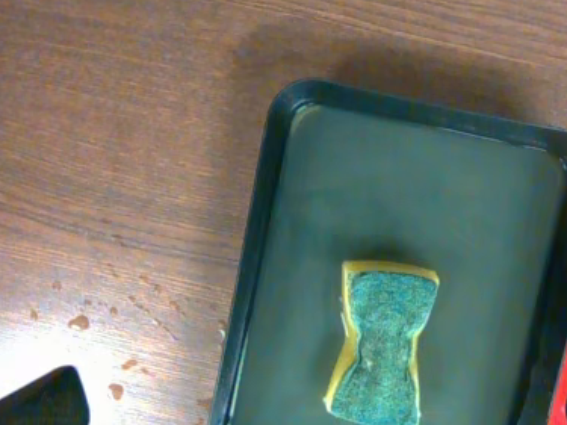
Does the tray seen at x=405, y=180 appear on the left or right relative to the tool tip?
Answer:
right
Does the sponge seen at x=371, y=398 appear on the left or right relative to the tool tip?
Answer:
right
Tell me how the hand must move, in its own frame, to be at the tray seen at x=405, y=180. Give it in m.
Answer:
0.046 meters to the right / 0.042 meters down / 0.214 meters forward
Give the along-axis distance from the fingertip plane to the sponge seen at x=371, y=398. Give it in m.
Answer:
0.140 meters
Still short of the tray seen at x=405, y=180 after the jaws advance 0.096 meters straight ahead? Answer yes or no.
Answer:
yes
